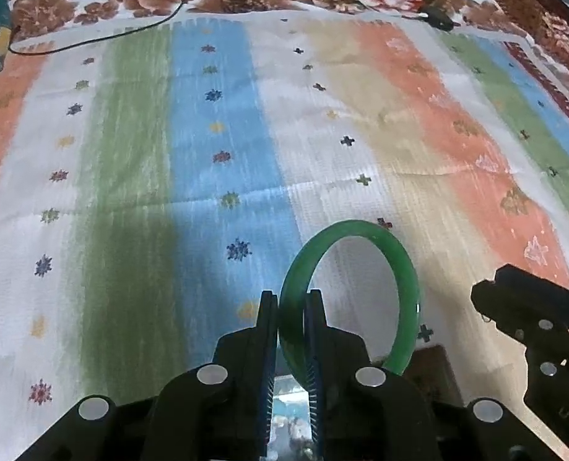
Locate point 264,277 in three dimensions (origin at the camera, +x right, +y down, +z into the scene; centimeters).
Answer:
(-1.8, 4.1, 32.9)

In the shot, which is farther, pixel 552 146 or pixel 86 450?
pixel 552 146

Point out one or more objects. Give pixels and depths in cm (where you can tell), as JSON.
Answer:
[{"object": "striped bedcover", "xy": [221, 125], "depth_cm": 42.9}, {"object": "green bangle", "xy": [403, 283]}]

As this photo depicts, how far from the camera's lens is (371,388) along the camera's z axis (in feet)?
0.247

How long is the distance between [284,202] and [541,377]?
0.967 feet

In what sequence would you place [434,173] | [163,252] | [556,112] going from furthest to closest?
1. [556,112]
2. [434,173]
3. [163,252]

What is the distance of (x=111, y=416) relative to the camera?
0.064 m

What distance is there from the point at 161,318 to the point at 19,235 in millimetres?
177

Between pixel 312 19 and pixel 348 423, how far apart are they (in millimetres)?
687

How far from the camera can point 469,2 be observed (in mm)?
727

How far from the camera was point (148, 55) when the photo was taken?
1.645 ft

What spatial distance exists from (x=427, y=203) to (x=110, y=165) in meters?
0.345

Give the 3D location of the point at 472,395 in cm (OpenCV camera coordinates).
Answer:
(15.8, 14.3, 27.4)

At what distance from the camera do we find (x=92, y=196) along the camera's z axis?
354 millimetres

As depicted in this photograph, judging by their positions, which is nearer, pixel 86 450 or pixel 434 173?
pixel 86 450

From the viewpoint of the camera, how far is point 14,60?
0.483m

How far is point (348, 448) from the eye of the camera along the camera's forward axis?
68 mm

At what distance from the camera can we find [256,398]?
2.93 inches
